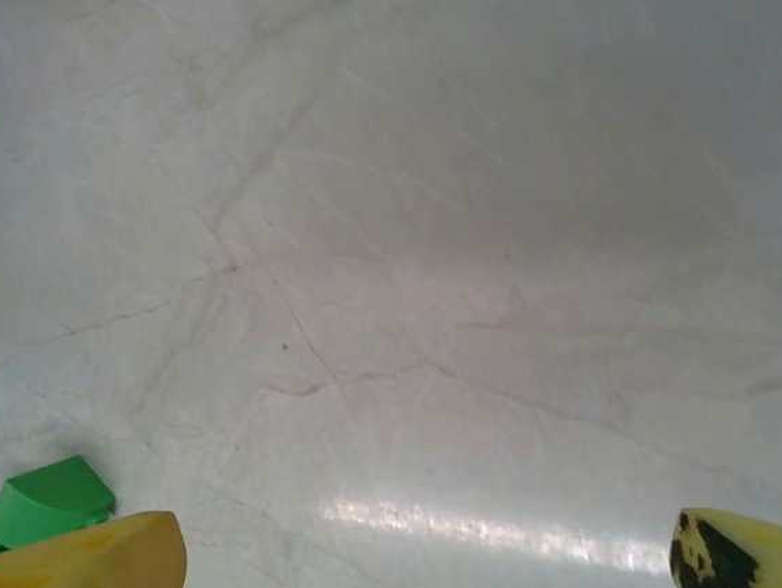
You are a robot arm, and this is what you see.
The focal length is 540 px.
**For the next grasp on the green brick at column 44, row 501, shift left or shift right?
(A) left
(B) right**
(A) left

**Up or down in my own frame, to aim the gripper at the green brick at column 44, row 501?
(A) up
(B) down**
(B) down

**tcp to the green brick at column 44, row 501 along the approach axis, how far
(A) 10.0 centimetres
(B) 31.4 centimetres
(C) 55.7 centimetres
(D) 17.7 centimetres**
(A) 10.0 centimetres

